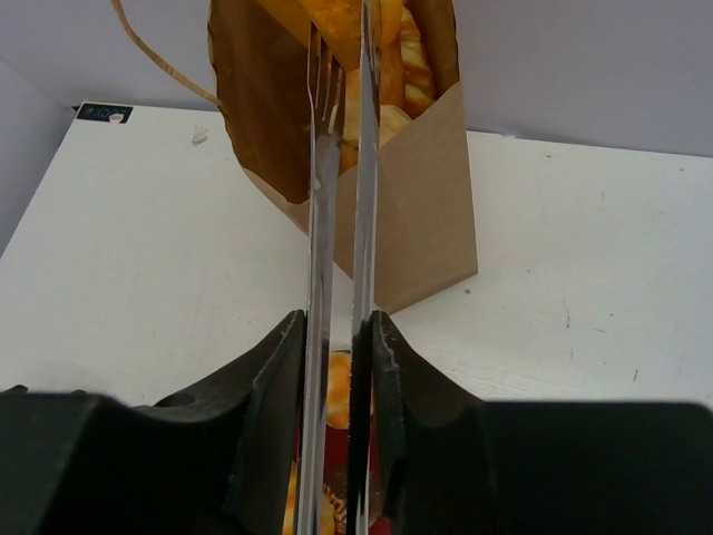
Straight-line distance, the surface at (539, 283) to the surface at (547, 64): 23.8 cm.
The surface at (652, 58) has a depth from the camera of 42.3 cm.
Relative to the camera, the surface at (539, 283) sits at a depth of 49.9 cm.
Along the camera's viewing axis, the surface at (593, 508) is 2.9 cm out.
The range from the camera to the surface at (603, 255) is 49.5 cm.
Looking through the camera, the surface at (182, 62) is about 61.2 cm away.
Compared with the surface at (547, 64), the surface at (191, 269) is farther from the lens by 14.4 cm.
